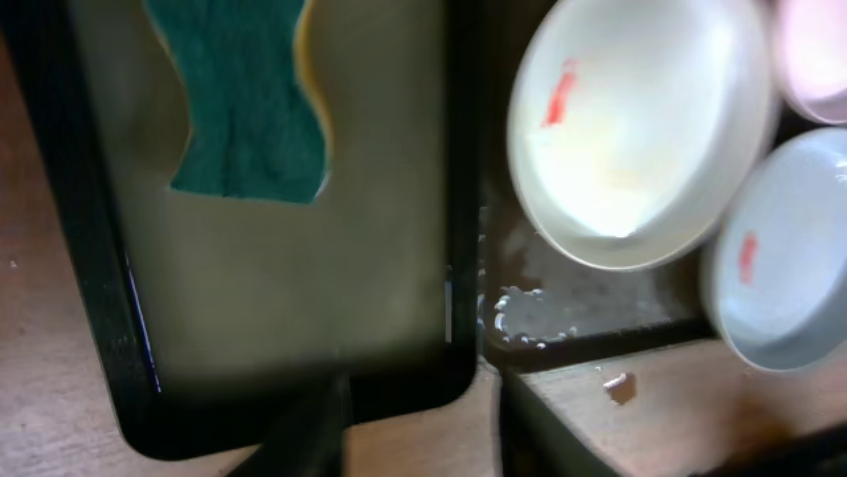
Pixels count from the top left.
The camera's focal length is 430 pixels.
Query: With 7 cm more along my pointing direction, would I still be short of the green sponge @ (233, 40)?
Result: Yes.
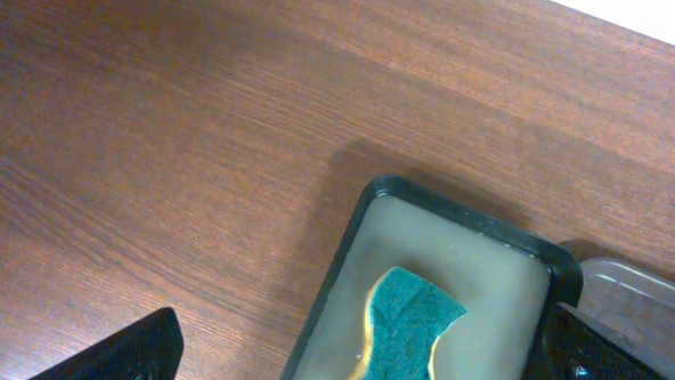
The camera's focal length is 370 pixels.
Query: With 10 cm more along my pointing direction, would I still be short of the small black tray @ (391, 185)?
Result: Yes.
